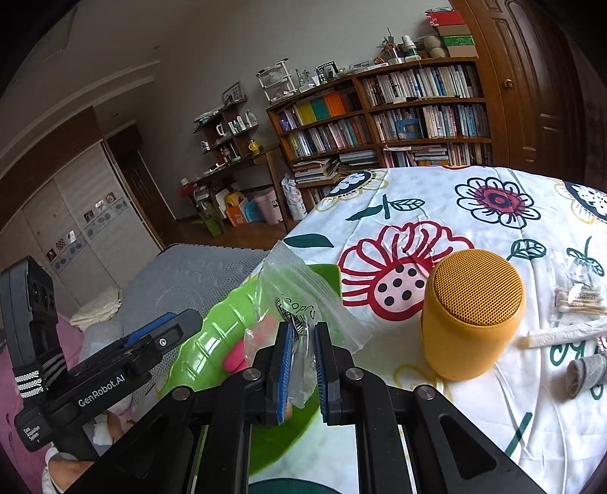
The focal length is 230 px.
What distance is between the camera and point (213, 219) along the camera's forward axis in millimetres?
2804

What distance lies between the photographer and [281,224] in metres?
2.251

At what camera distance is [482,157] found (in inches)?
40.17

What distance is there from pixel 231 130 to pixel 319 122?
3.204ft

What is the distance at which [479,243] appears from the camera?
0.735ft

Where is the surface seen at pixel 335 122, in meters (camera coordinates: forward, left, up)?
(1.471, -0.219, 1.065)

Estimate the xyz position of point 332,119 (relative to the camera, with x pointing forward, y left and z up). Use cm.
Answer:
(143.1, -19.2, 106.0)

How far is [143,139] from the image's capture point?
126.28 inches

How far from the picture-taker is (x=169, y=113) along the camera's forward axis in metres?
2.419

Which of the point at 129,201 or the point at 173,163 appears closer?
the point at 129,201

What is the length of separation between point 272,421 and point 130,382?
84 millimetres

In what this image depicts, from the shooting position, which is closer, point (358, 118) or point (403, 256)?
point (403, 256)

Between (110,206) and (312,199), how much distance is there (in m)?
2.564

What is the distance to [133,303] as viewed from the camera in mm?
1274

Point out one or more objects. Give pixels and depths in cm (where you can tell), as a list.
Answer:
- yellow mesh-topped jar [472,315]
- table [474,213]: 26.4 cm
- grey rolled cloth [586,372]
- clear zip bag [300,300]
- white stick [565,334]

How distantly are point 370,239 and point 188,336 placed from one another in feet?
0.828

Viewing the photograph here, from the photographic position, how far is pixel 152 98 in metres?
2.372

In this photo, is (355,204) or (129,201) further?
(129,201)
